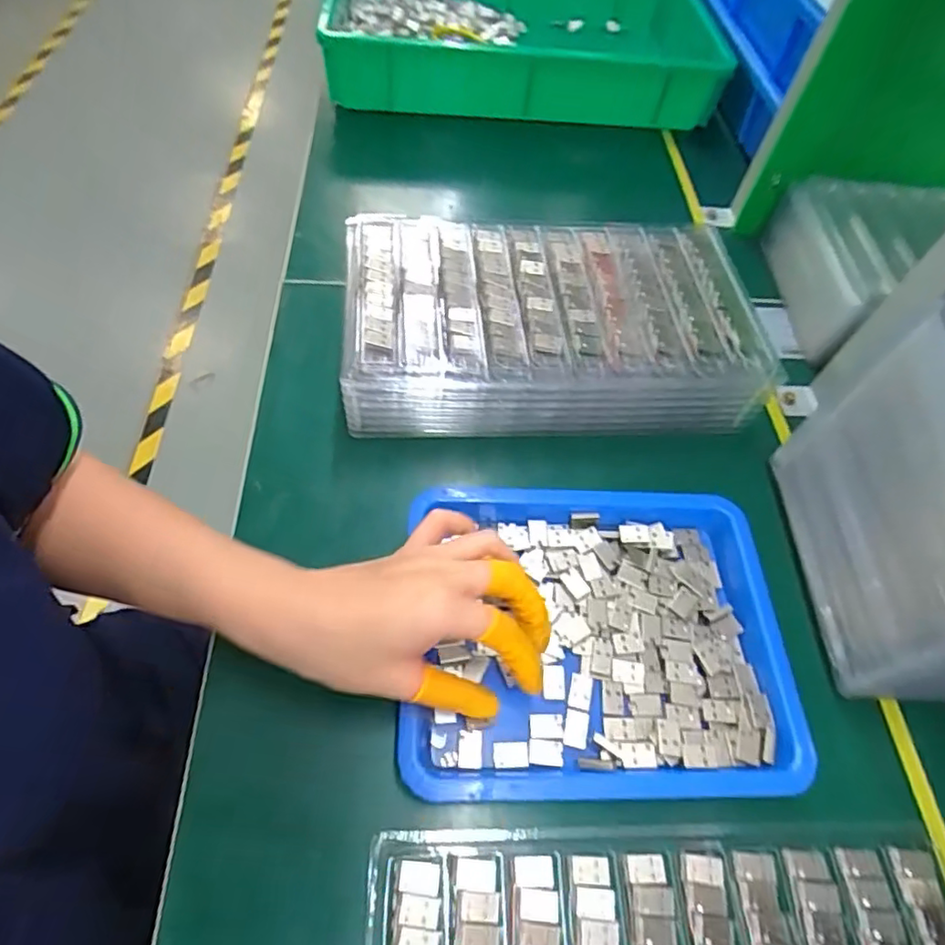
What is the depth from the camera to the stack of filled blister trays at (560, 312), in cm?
44.1
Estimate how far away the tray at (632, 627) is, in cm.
34.1
